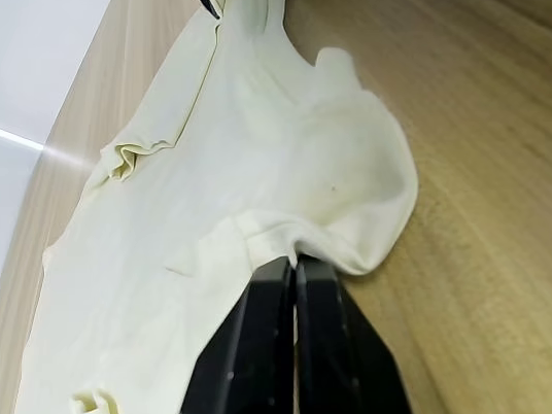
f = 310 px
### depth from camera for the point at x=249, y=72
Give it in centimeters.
18.6 centimeters

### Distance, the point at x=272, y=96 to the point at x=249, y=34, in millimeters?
64 millimeters

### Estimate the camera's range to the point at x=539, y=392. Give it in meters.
0.069 meters

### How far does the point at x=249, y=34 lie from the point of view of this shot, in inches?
7.8 inches

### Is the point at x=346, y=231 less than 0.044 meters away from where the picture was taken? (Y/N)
N

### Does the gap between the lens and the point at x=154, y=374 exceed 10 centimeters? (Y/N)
Y

